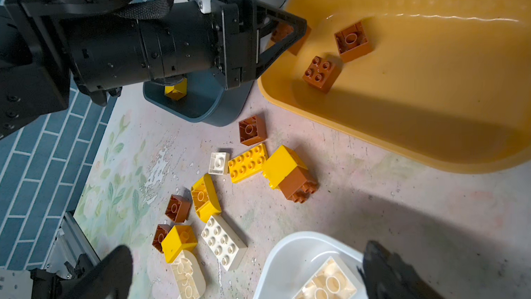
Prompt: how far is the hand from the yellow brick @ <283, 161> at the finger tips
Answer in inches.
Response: 7.5 in

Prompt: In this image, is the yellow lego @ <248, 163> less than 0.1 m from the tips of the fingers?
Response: No

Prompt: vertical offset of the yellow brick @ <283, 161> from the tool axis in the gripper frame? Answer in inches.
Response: 3.1 in down

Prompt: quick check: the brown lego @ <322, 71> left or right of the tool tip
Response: Right

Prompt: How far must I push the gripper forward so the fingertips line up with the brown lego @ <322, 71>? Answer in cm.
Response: 22.1 cm

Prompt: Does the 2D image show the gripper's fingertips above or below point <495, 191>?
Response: Below

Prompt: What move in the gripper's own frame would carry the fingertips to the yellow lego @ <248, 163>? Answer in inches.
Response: 0.4 in right, 4.5 in down, 8.2 in forward

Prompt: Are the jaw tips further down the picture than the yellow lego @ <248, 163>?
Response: Yes

